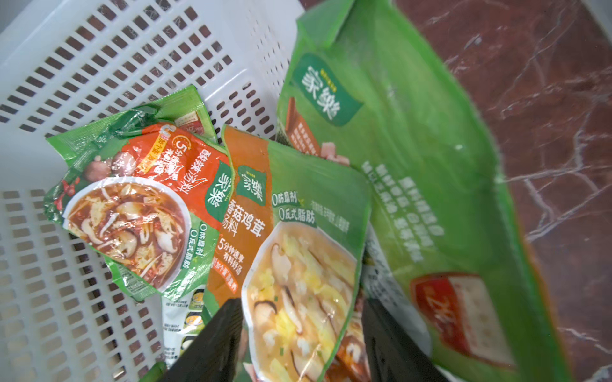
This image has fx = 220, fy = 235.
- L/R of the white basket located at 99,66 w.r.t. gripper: left
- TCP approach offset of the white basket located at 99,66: 11.4 cm
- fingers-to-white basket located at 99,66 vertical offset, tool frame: 9.2 cm up
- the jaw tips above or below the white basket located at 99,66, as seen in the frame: below
